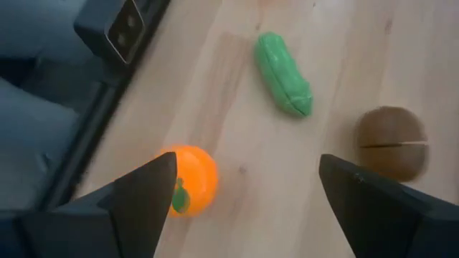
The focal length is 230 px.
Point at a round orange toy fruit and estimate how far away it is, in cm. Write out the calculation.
Location: (196, 183)
Endpoints: (187, 146), (196, 214)
Apparent size = sqrt((196 - 187)^2 + (214 - 146)^2) = 69 px
Real size: about 5.0 cm
Distance from the camera = focal length * real size / apparent size = 230 * 5.0 / 69 = 16.7 cm
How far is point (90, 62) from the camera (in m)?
0.21
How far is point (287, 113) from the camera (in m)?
0.23
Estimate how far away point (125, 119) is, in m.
0.21
